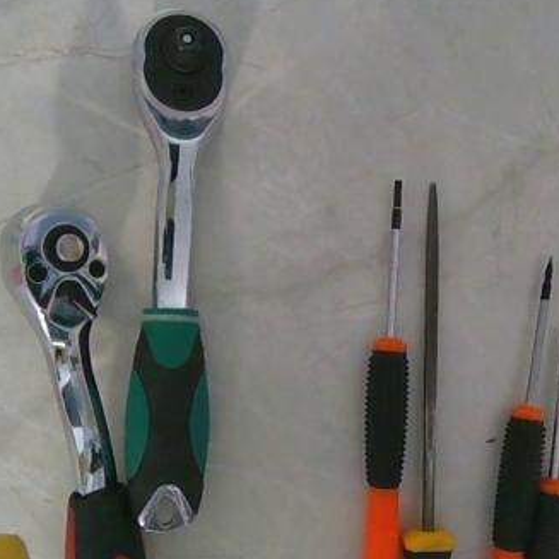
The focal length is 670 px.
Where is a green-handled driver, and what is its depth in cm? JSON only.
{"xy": [180, 50], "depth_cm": 19.1}
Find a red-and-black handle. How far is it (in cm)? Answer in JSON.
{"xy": [105, 547], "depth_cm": 18.9}
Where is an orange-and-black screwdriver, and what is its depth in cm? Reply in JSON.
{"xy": [522, 448], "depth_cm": 21.7}
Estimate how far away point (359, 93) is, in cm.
21.8
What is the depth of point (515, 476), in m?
0.22
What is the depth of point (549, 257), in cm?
22.8
